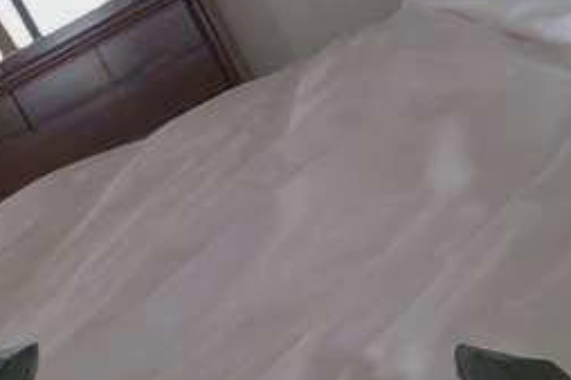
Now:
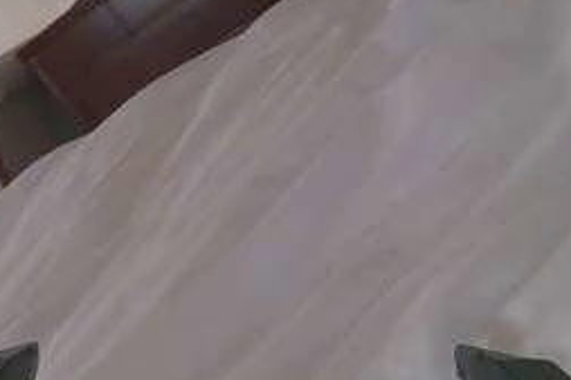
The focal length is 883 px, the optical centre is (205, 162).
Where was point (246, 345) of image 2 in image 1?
out of view
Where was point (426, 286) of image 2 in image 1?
[301, 341]
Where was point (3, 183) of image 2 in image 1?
out of view
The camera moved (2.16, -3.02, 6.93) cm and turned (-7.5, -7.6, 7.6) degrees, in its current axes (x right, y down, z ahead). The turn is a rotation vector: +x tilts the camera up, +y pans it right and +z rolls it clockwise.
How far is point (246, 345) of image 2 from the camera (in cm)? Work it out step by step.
Match in image 1: out of view, so can't triangulate
Estimated depth ≈ 42.6 cm
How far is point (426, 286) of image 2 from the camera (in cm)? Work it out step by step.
Match in image 1: (301, 341)
Lens distortion: small
Corrected for the turn = (301, 341) rotated by (7.5, 7.6, -7.6) degrees = (435, 204)
Parallax in y = 204 - 286 = -82 px
Pixels from centre = 204 - 162 = 42 px
Depth = (focal length · move down - pixels from centre · move ahead) / parallax = (883 · (-3.02) - 42 · 6.93) / (-82) = (-2666.66 - 291.06) / (-82) = -2957.72 / (-82) = 36.1 cm
